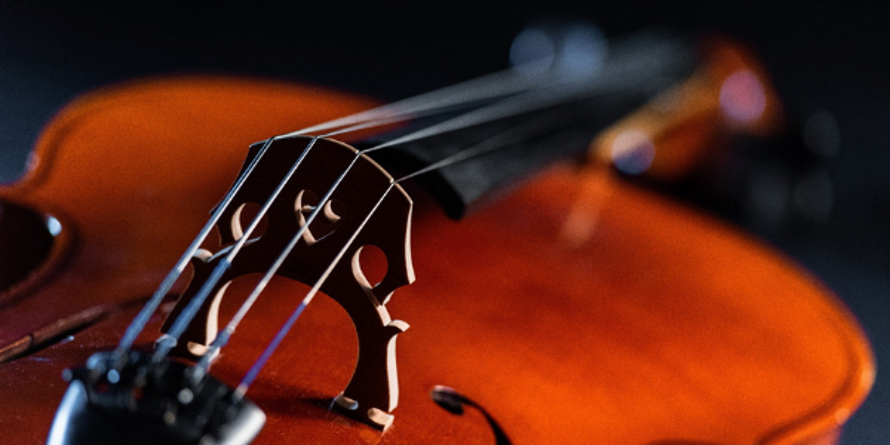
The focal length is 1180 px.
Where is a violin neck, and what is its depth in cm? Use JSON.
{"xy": [542, 125], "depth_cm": 43.0}
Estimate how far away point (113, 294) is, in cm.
32.4
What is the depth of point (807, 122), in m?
0.593
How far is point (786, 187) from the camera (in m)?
0.606
